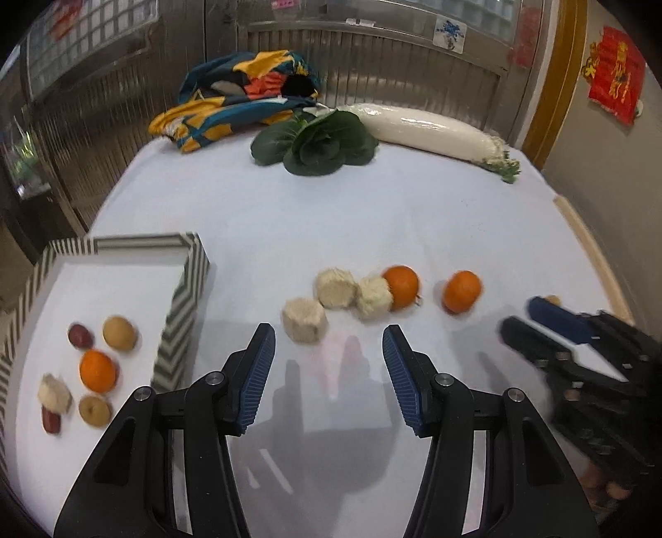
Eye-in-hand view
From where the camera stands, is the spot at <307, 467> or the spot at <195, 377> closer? the spot at <307, 467>
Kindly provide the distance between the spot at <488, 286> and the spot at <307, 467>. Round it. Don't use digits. twenty-one centimetres
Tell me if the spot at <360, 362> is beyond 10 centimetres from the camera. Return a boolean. true
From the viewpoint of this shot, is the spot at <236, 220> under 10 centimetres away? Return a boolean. false
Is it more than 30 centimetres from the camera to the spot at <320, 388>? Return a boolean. false
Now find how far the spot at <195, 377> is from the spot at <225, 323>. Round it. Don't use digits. four centimetres
